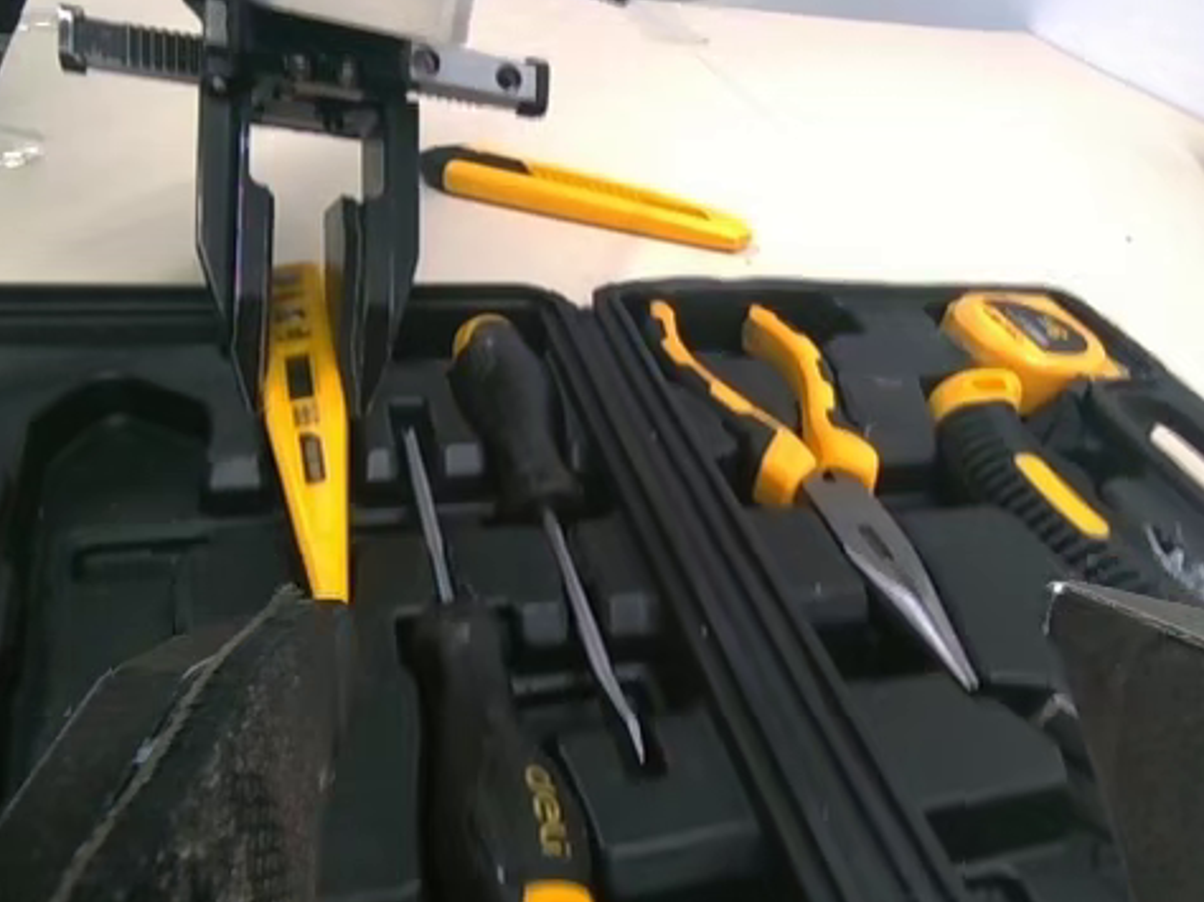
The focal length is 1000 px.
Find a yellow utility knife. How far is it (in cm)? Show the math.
Pixel: (590, 201)
Endpoints: (439, 166), (752, 235)
Span in the image = √((752 - 439)² + (235 - 166)²) = 321 px
Actual span ≈ 13.6 cm
Distance from the camera = focal length × actual span / span in the image = 1000 × 13.6 / 321 = 42.4 cm
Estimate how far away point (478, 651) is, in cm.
19.7
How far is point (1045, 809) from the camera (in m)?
0.190
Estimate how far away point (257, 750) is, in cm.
7.1
